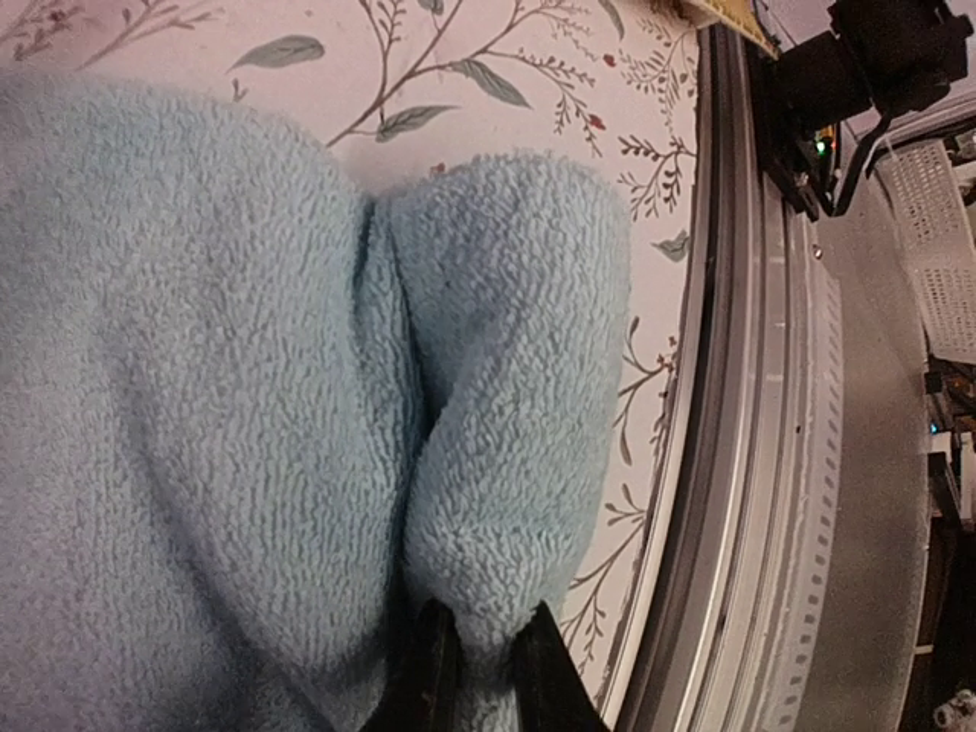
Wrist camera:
The grey metal rail near (763,458) doesn't move, so does the pale blue terry towel near (199,382) have to travel farther from the camera or closer to the camera to get to it? -> Farther
The pale blue terry towel near (199,382) is the destination. Which way should the grey metal rail near (763,458) be pushed: left or right? -> Left
